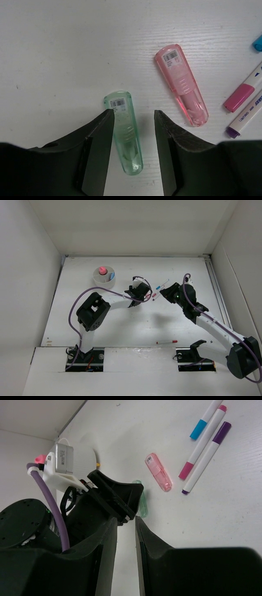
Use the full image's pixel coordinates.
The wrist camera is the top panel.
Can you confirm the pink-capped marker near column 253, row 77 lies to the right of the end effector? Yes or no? yes
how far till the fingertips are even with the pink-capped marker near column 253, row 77 roughly 3.8cm
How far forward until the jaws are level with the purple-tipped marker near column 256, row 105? roughly 1.5cm
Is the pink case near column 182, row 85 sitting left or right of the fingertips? right
